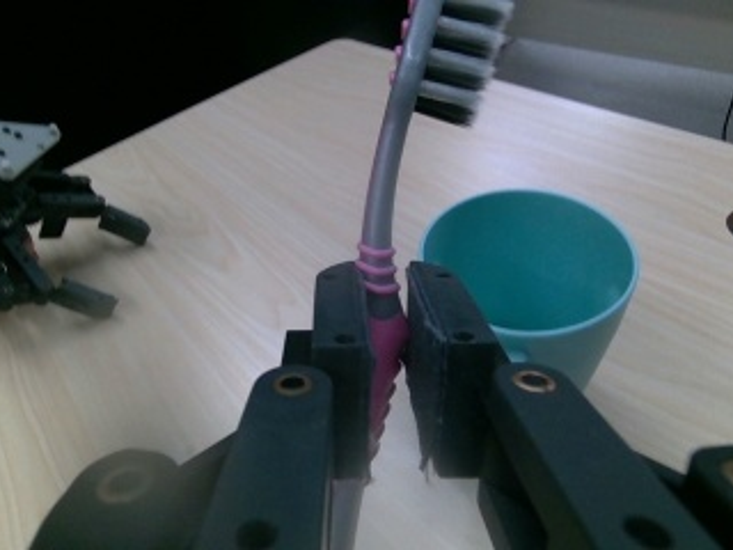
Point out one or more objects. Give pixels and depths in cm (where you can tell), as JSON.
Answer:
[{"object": "mug", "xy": [527, 269], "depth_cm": 26.3}, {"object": "toothbrush", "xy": [379, 195]}]

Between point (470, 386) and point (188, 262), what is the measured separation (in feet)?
1.16

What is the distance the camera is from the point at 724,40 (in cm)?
120.4

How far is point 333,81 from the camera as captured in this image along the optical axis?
59.1 centimetres

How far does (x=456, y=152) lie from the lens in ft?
1.47

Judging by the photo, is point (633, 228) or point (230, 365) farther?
point (633, 228)

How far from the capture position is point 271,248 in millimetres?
390

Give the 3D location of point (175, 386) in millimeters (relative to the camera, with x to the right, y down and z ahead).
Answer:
(-122, 70, 309)

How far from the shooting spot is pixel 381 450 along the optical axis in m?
0.26

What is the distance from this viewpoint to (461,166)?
433mm

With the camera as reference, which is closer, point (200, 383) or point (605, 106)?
point (200, 383)

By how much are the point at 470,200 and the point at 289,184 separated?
0.812 ft

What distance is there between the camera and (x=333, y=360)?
74 millimetres

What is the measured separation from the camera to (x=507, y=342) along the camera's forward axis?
0.18 meters

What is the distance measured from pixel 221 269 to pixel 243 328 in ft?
0.23

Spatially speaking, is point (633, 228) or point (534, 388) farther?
point (633, 228)

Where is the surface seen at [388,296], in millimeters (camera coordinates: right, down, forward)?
(4, 4, 96)

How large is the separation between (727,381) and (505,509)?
0.26m
